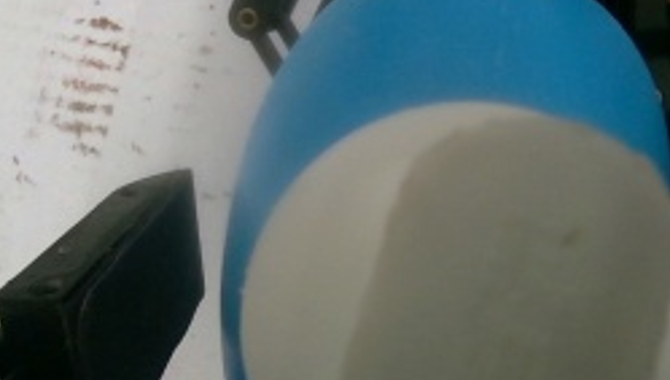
From where the picture was taken, the white cap seen at <474, 297> is about 69 mm away.
The estimated depth of the point at <474, 365> from the camera is 70 mm.
The Euclidean distance from the white cap seen at <474, 297> to the point at <474, 365> measures 8 mm.
Going straight from the point at <485, 270> to the point at <184, 260> covers 51 mm.
Relative to the camera, the point at <485, 270> sits at a depth of 69 mm.
The distance separating the point at <6, 74> and the point at <550, 284> is roughly 324 mm.
